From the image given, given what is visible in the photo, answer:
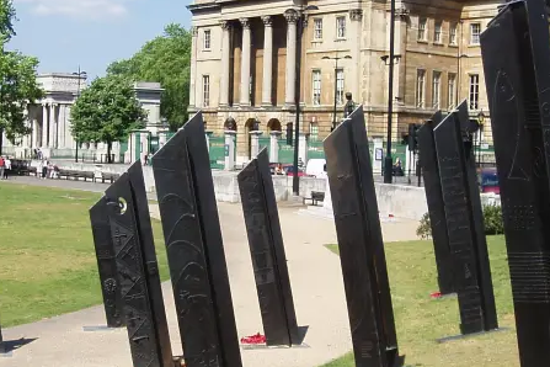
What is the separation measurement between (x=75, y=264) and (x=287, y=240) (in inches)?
298

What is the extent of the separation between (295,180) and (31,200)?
40.5ft

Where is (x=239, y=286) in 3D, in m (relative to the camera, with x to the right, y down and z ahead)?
(-0.79, 2.27, 24.93)

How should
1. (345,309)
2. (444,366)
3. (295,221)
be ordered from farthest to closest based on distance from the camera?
(295,221) → (345,309) → (444,366)

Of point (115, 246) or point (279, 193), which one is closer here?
point (115, 246)

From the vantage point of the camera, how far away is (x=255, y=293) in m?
23.9

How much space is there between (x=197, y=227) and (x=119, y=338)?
7597mm

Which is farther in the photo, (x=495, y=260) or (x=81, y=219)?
(x=81, y=219)

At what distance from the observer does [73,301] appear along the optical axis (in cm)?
2358

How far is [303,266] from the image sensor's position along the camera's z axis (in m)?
28.4

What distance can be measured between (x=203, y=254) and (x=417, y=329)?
293 inches

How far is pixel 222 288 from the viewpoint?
11731mm

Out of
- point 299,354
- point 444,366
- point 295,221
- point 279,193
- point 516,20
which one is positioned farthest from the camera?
point 279,193

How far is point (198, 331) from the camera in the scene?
11613mm

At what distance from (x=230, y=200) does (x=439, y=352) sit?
38.1m

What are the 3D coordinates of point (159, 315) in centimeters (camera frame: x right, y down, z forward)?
(-156, 178, 1515)

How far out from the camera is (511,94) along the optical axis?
1081 cm

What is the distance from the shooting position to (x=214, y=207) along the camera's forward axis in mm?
11919

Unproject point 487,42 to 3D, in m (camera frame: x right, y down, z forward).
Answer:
(2.01, -1.33, 10.83)

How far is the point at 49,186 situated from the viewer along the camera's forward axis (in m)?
64.2

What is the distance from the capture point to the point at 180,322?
38.5 ft

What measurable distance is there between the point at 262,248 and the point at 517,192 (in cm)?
777

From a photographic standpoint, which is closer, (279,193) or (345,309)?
(345,309)
